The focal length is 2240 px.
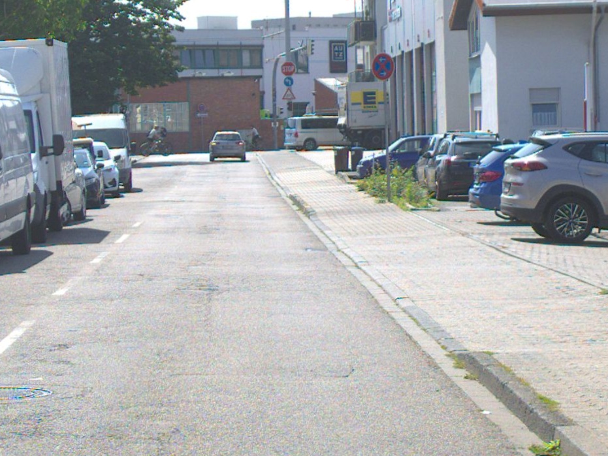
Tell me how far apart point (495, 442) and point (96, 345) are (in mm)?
6085

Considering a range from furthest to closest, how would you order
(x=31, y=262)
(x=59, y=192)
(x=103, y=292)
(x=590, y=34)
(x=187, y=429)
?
(x=590, y=34), (x=59, y=192), (x=31, y=262), (x=103, y=292), (x=187, y=429)

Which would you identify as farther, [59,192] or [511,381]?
[59,192]

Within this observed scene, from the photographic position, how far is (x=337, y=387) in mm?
14455

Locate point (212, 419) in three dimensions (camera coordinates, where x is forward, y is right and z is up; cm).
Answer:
(1257, -51, -107)

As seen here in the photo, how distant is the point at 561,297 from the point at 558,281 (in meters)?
1.99

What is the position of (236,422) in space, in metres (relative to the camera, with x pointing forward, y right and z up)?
(12.50, -0.38, -1.08)

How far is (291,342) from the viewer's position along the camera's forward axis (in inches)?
685

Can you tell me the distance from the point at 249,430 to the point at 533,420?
166cm

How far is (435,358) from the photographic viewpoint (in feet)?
52.9

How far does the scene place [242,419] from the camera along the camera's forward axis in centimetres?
1258

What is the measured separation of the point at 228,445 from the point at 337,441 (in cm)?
58

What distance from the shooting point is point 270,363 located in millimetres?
15889

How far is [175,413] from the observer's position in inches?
499

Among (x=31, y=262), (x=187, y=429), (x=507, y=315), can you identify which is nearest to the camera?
(x=187, y=429)

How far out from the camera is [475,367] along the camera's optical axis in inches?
608

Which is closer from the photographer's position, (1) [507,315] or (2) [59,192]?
(1) [507,315]

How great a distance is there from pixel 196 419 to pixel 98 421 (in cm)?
56

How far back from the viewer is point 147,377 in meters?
14.7

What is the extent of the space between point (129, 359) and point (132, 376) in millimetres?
1156

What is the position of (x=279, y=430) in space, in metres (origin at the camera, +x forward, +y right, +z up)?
(12.08, -0.13, -1.08)

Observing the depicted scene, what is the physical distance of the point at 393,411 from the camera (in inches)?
512

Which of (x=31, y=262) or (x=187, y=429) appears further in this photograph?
(x=31, y=262)
